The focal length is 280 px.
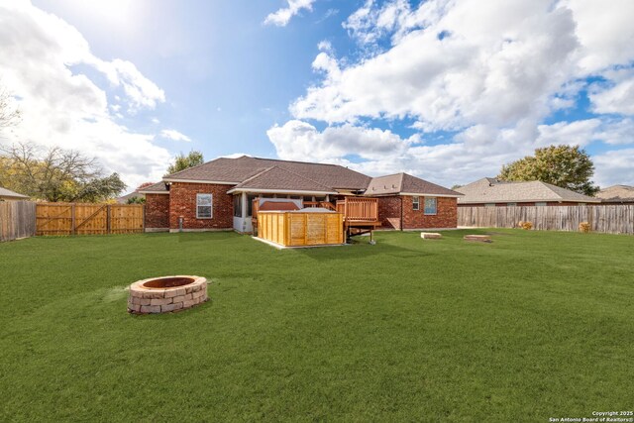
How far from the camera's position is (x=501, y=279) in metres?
7.13

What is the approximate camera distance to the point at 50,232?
694 inches

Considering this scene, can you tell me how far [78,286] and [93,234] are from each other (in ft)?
50.8

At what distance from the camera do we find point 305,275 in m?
7.45

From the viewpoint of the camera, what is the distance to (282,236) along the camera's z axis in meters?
12.6

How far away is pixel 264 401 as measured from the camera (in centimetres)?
270

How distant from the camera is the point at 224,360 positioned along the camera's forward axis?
11.2 ft

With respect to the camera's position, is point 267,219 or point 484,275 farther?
point 267,219

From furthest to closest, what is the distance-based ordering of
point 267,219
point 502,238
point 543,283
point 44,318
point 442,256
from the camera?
point 502,238
point 267,219
point 442,256
point 543,283
point 44,318

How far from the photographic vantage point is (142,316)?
15.6ft

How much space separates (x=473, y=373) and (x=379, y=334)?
126cm

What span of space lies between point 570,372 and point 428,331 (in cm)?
157

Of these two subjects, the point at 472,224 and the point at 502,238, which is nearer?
the point at 502,238

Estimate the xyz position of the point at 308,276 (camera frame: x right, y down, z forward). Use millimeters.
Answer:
(-220, 1708, 7332)

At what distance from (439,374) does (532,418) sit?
32.7 inches

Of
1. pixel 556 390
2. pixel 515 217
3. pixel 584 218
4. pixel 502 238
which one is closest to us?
pixel 556 390

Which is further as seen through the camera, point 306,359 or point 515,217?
point 515,217

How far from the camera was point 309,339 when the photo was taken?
3941 millimetres

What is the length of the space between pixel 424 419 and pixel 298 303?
3158 millimetres

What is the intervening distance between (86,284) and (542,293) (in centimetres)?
1019

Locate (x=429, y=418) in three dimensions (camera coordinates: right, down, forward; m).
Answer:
(1.00, 1.84, 2.49)

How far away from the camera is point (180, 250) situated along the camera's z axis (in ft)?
37.5

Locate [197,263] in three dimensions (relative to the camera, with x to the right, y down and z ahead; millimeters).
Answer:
(-3811, 1645, 8961)
